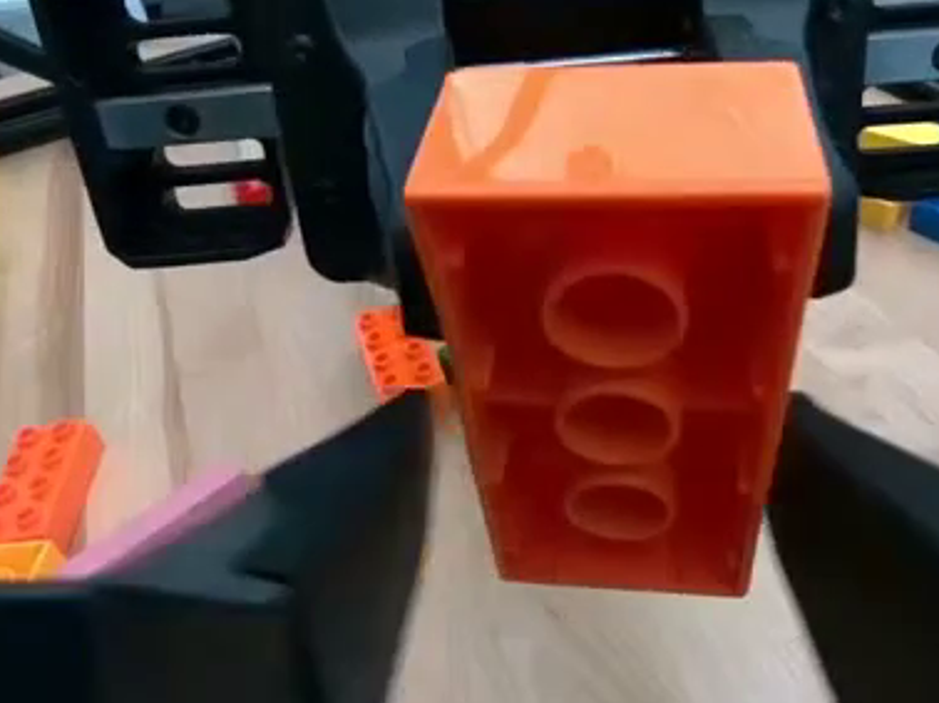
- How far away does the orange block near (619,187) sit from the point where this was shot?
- Approximately 64 millimetres
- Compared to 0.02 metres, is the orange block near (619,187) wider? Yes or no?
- Yes
